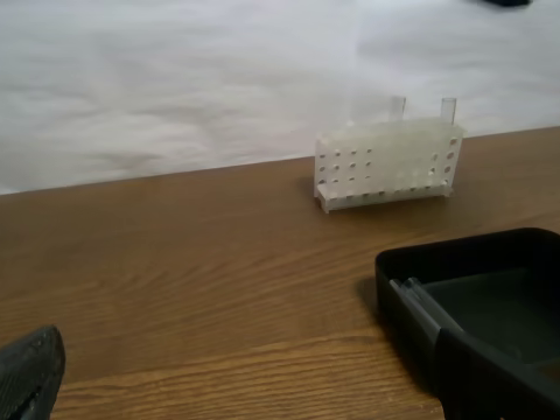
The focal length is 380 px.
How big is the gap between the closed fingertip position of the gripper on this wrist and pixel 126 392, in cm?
22.8

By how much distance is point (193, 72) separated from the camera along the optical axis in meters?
0.553

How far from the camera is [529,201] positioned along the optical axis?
51.7 cm

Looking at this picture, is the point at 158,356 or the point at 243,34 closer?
the point at 158,356

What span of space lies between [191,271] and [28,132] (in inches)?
14.32

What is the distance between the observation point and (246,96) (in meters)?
0.589

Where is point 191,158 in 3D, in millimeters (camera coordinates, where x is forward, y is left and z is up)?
(616, 147, 86)

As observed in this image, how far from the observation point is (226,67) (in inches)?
22.05

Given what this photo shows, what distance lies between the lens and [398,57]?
2.029 feet

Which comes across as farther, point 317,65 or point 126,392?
point 317,65

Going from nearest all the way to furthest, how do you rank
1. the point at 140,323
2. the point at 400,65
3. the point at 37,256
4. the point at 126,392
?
the point at 126,392, the point at 140,323, the point at 37,256, the point at 400,65

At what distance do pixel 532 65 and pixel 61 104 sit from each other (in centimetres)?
77.5

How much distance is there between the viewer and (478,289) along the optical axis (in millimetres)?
369

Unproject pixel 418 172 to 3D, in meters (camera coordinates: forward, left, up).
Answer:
(0.506, -0.178, 0.049)

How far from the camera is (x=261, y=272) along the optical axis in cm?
39.4

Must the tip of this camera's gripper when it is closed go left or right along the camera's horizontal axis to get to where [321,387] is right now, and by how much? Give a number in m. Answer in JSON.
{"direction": "right", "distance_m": 0.038}

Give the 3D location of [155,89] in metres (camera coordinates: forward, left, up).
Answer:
(0.551, 0.186, 0.181)

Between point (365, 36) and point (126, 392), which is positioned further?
point (365, 36)

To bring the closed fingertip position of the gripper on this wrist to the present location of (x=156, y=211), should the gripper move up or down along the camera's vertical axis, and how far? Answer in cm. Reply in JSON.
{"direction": "up", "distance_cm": 3.4}

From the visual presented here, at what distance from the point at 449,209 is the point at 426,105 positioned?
251mm

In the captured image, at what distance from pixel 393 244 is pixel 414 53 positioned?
0.355 metres

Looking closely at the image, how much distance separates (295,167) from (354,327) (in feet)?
1.132

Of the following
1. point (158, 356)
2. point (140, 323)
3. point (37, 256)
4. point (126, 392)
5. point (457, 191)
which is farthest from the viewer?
point (457, 191)

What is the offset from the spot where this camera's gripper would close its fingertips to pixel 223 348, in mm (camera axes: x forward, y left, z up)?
(212, 38, -78)

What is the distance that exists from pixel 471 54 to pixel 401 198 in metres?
0.310

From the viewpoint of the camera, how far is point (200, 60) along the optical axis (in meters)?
0.546

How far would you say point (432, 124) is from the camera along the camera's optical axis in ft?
1.665
